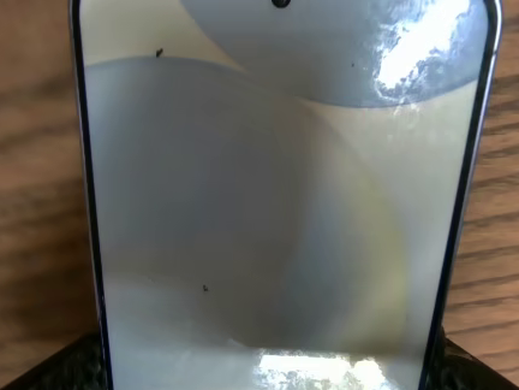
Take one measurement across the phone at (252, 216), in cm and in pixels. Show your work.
True size ~ 7.5 cm
Endpoints: (89, 216), (460, 216)
Apparent size = 460 - 89 = 371 px
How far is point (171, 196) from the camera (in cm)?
7.6
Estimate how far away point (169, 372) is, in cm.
8.7
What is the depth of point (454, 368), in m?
0.079
